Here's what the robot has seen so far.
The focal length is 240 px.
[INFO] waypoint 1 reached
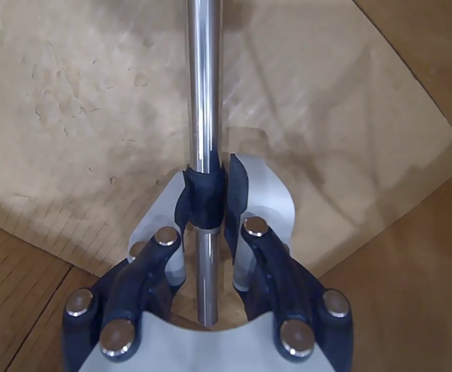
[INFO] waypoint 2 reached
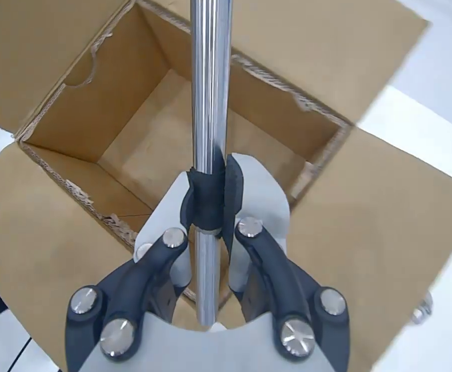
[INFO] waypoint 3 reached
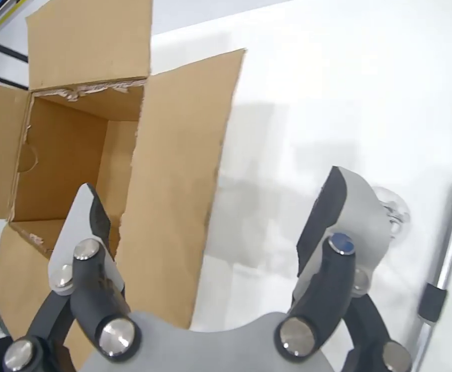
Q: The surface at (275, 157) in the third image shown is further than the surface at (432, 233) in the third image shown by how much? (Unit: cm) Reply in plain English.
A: Estimated 8.7 cm.
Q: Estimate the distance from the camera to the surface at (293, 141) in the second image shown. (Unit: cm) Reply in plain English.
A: Somewhere near 35.7 cm.
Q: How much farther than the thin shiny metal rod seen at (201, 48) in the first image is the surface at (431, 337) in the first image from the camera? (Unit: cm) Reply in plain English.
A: 2.6 cm farther.
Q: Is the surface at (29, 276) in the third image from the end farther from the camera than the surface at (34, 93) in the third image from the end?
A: Yes
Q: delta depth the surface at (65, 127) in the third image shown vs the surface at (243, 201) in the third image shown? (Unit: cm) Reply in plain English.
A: The gap is 9.2 cm.
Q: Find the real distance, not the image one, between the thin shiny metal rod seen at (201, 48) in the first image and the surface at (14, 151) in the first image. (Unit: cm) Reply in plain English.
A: About 11.9 cm.
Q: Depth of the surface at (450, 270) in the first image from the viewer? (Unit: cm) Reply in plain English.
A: Around 11.8 cm.
